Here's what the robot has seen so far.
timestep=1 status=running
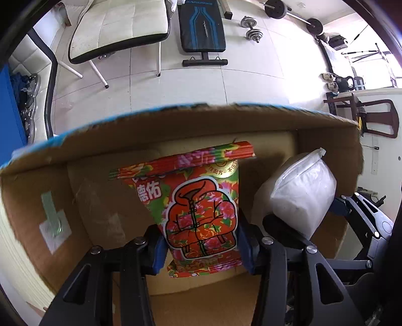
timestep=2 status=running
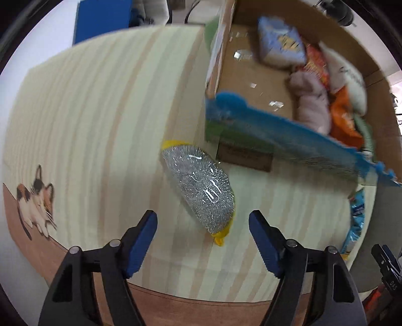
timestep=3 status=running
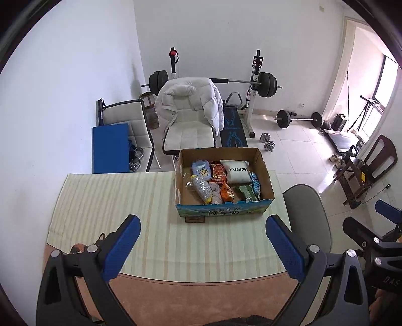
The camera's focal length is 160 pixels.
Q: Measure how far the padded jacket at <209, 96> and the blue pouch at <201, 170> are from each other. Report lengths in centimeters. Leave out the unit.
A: 83.1
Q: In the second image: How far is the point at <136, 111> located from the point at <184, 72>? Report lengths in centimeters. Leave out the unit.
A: 9.2
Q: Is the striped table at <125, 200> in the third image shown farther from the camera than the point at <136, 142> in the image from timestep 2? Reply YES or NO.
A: YES
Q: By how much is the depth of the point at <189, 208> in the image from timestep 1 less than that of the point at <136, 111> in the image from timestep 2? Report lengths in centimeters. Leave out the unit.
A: 10.4
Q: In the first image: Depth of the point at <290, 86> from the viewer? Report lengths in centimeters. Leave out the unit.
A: 100.6
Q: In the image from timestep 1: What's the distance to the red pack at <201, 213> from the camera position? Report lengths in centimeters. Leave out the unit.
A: 9.1
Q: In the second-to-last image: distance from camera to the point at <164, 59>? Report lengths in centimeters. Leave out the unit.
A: 19.8
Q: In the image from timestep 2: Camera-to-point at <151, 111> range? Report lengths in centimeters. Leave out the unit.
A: 19.4
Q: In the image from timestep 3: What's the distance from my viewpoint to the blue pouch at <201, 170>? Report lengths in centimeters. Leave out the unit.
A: 64.8
